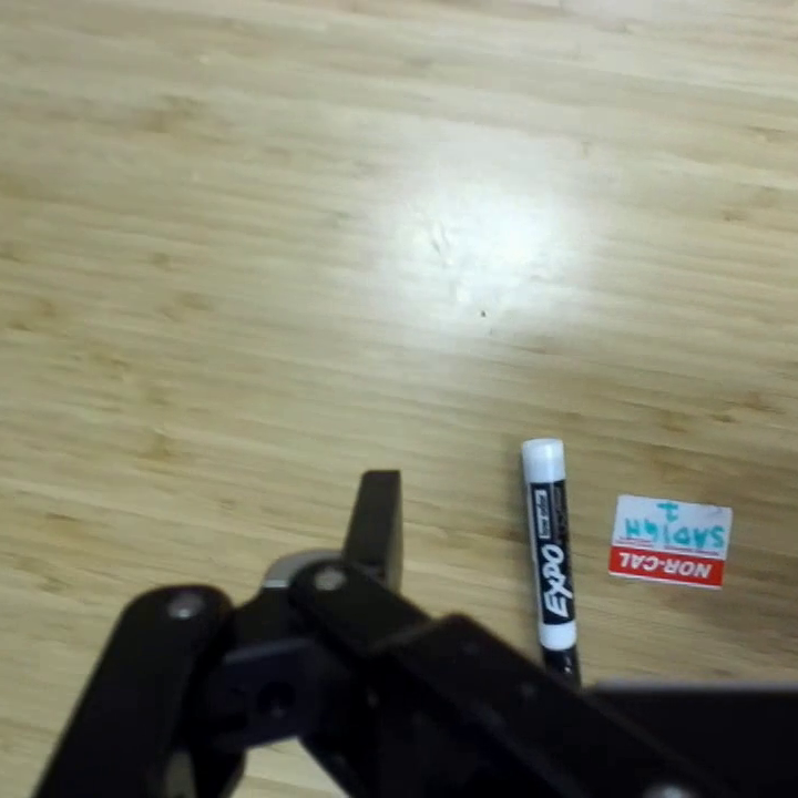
how wide the sticker at (668, 533) is, in centimetres?
5.1
